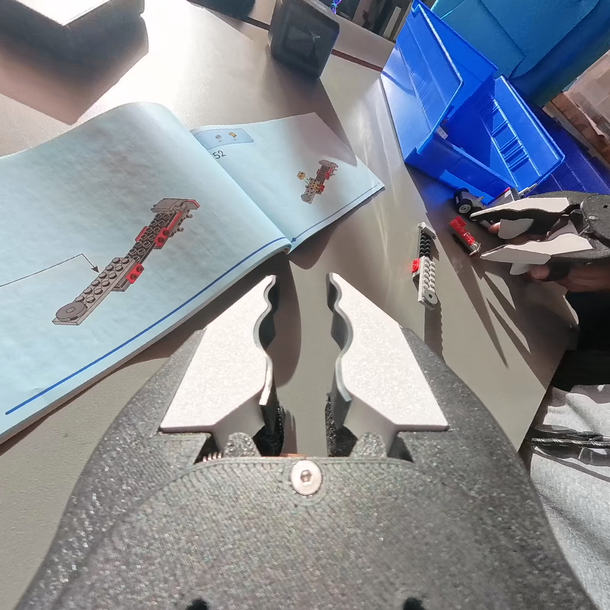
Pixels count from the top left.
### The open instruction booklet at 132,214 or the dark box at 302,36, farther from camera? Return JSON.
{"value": "dark box"}

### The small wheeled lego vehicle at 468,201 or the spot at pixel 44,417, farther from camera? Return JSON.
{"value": "small wheeled lego vehicle at 468,201"}

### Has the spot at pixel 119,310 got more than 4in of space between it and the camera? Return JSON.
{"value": true}

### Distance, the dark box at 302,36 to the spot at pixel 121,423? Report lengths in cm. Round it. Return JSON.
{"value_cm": 44}

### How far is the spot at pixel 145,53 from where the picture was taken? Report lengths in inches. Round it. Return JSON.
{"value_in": 9}

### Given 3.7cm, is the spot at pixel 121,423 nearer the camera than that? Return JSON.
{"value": false}

